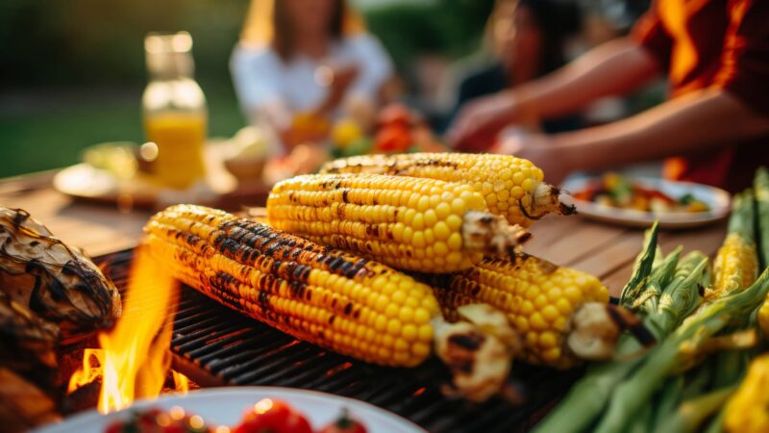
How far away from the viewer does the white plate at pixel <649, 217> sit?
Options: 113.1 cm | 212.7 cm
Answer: 113.1 cm
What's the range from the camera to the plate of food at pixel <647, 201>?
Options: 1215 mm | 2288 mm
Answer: 1215 mm
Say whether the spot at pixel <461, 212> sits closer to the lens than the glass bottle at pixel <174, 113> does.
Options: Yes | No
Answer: Yes
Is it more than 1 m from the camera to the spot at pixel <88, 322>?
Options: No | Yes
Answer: No
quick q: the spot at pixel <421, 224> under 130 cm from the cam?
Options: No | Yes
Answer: Yes
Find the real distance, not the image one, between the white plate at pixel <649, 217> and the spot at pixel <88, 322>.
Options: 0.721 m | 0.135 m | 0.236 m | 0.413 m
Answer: 0.721 m
